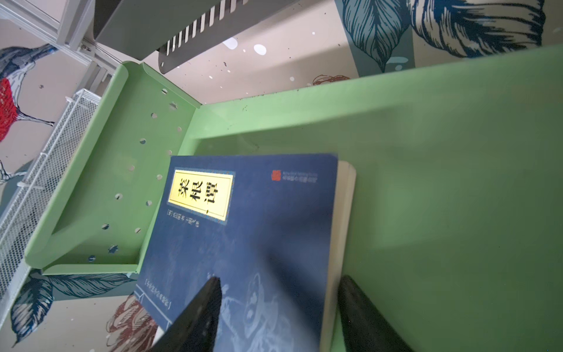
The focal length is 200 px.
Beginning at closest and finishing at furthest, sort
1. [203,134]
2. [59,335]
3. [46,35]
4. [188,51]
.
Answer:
[188,51] → [203,134] → [46,35] → [59,335]

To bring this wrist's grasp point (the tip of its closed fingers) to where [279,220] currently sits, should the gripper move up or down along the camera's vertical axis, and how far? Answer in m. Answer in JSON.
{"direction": "up", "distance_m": 0.027}

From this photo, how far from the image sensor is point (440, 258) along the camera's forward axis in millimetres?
83

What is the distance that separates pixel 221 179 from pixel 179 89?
0.151 meters

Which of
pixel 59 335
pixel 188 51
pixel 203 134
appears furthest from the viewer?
pixel 59 335

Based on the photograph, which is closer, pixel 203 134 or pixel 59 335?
pixel 203 134

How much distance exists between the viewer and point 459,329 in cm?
7.4

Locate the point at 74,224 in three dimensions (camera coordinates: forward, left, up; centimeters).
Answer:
(18.2, 19.0, -4.5)

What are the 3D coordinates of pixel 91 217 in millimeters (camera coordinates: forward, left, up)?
(192, 183, -41)

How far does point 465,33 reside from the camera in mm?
254

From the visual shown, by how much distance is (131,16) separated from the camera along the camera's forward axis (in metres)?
0.143

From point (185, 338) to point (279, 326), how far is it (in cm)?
4.9

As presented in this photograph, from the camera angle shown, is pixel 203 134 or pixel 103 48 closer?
pixel 203 134

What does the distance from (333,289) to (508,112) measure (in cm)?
10.4

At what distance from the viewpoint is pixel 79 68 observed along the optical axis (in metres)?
0.472

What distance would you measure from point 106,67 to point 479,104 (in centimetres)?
69.1

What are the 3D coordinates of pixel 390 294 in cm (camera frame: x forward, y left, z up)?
(8.9, -4.9, -5.1)

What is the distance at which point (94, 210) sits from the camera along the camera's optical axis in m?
0.193

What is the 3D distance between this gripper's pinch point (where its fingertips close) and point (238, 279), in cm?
3.2

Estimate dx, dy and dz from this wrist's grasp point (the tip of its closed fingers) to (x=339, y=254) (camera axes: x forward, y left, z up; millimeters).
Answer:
(1, -29, 14)

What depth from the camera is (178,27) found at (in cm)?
15.0

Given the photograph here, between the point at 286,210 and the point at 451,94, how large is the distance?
0.099 metres

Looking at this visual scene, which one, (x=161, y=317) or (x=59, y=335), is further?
(x=59, y=335)

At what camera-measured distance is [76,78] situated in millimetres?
470

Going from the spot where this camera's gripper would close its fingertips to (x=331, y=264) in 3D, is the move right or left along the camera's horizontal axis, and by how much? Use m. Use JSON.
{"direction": "right", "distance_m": 0.024}

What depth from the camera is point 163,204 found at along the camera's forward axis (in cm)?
18.5

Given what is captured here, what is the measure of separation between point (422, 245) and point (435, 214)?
0.56 inches
